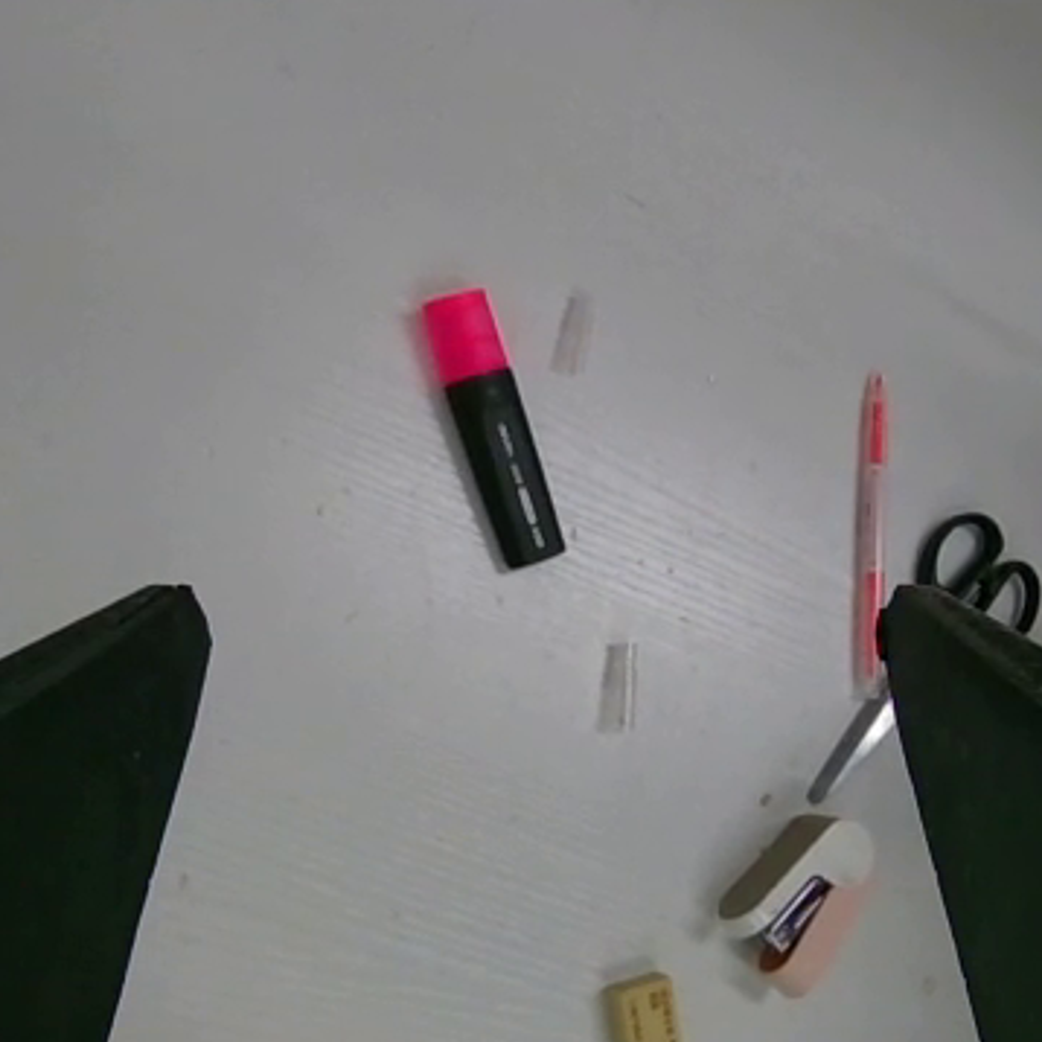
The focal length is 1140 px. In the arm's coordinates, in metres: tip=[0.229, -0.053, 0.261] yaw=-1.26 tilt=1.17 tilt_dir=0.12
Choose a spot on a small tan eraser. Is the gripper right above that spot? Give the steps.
Small tan eraser: pixel (641, 1005)
Going straight down, the gripper lands at: (259, 707)
Error right in the image ~ 0.136 m
Error up in the image ~ -0.103 m
Image right, in the arm's axes = (cos(yaw), sin(yaw)) = (cos(-1.26), sin(-1.26)) = (0.306, -0.952)
Image up, in the arm's axes = (-sin(yaw), cos(yaw)) = (0.952, 0.306)
Move = error right * image right + error up * image up = 0.136 * (0.306, -0.952) + (-0.103) * (0.952, 0.306) = (-0.056, -0.161) m
New position = tip + move = (0.229, -0.053) + (-0.056, -0.161) = (0.173, -0.214) m
Length of the move = sqrt((-0.056)**2 + (-0.161)**2) = 0.170 m
Lined up (within 0.02 m)? 0.170 >= 0.02, so no
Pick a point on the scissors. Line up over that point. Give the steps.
Scissors: pixel (982, 577)
Going straight down, the gripper lands at: (259, 707)
Error right in the image ~ 0.312 m
Error up in the image ~ 0.060 m
Image right, in the arm's axes = (cos(yaw), sin(yaw)) = (cos(-1.26), sin(-1.26)) = (0.306, -0.952)
Image up, in the arm's axes = (-sin(yaw), cos(yaw)) = (0.952, 0.306)
Move = error right * image right + error up * image up = 0.312 * (0.306, -0.952) + 0.060 * (0.952, 0.306) = (0.153, -0.279) m
New position = tip + move = (0.229, -0.053) + (0.153, -0.279) = (0.382, -0.332) m
Length of the move = sqrt(0.153**2 + (-0.279)**2) = 0.318 m
Lined up already (within 0.02 m)? 0.318 >= 0.02, so no
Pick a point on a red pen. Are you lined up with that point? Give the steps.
Red pen: pixel (874, 438)
Going straight down, the gripper lands at: (259, 707)
Error right in the image ~ 0.258 m
Error up in the image ~ 0.121 m
Image right, in the arm's axes = (cos(yaw), sin(yaw)) = (cos(-1.26), sin(-1.26)) = (0.306, -0.952)
Image up, in the arm's axes = (-sin(yaw), cos(yaw)) = (0.952, 0.306)
Move = error right * image right + error up * image up = 0.258 * (0.306, -0.952) + 0.121 * (0.952, 0.306) = (0.194, -0.209) m
New position = tip + move = (0.229, -0.053) + (0.194, -0.209) = (0.423, -0.262) m
Length of the move = sqrt(0.194**2 + (-0.209)**2) = 0.285 m
Lined up (within 0.02 m)? 0.285 >= 0.02, so no
